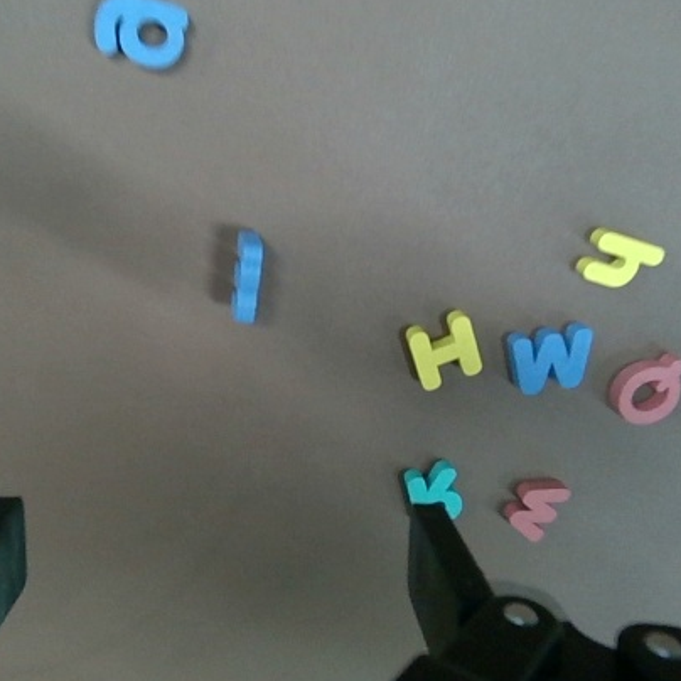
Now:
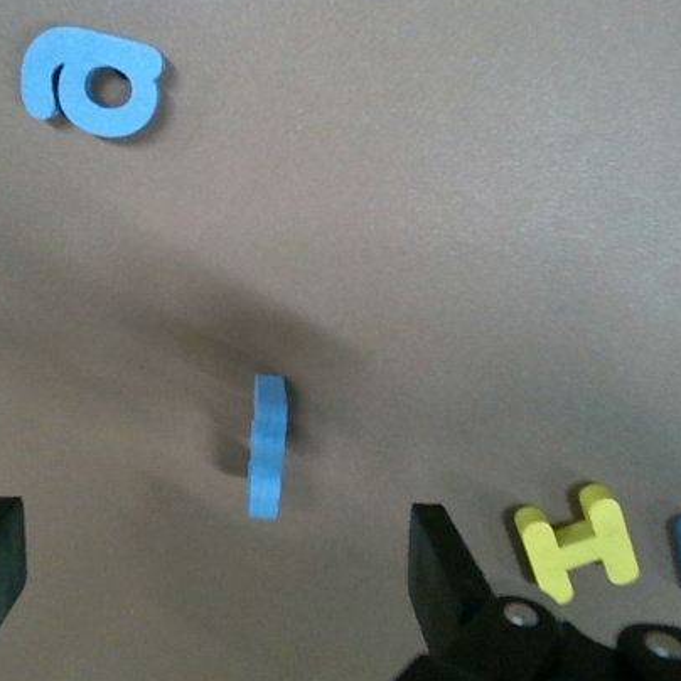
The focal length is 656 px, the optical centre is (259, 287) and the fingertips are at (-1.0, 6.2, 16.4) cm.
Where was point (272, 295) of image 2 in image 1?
[252, 177]
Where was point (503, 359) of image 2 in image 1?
[400, 225]
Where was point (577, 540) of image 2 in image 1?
[443, 345]
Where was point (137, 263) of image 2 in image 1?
[163, 155]
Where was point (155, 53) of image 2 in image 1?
[183, 12]
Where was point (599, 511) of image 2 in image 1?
[457, 325]
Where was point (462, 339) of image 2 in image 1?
[375, 211]
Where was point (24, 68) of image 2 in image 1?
[97, 18]
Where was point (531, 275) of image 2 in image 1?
[418, 168]
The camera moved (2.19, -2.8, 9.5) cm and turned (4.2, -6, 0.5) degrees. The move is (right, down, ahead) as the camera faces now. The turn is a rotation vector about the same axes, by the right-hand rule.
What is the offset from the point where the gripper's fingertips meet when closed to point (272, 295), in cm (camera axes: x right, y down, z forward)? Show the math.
Match in image 1: (252, 177)
Lens distortion: small
Corrected for the turn = (252, 177) rotated by (-4.2, 6, -0.5) degrees = (320, 225)
Parallax in y = 225 − 295 = -70 px
Pixels from centre = 225 − 287 = -62 px
Depth = (focal length × move down − pixels from centre × move ahead) / parallax = (656 × (-2.8) − (-62) × 9.5) / (-70) = (-1836.8 − (-589)) / (-70) = -1247.8 / (-70) = 17.8 cm
Right of the camera = (x − centre x) × depth / focal length = (272 − 259) × 17.8 / 656 = 0.4 cm
Down from the camera = (y − centre y) × depth / focal length = (295 − 287) × 17.8 / 656 = 0.2 cm
Offset = (right, down, depth) − fingertips = (0.4, 0.2, 17.8) − (-1.0, 6.2, 16.4) = (1.4, -6.0, 1.4) cm
Would the fingertips close on that exact spot? no
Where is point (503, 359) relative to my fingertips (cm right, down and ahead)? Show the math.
Match in image 1: (400, 225)
Lens distortion: small
Corrected for the turn = (400, 225) rotated by (-4.2, 6, -0.5) degrees = (473, 271)
Parallax in y = 271 − 359 = -88 px
Pixels from centre = 271 − 287 = -16 px
Depth = (focal length × move down − pixels from centre × move ahead) / parallax = (656 × (-2.8) − (-16) × 9.5) / (-88) = (-1836.8 − (-152)) / (-88) = -1684.8 / (-88) = 19.1 cm
Right of the camera = (x − centre x) × depth / focal length = (503 − 259) × 19.1 / 656 = 7.1 cm
Down from the camera = (y − centre y) × depth / focal length = (359 − 287) × 19.1 / 656 = 2.1 cm
Offset = (right, down, depth) − fingertips = (7.1, 2.1, 19.1) − (-1.0, 6.2, 16.4) = (8.1, -4.1, 2.7) cm
Would the fingertips close on that exact spot? no
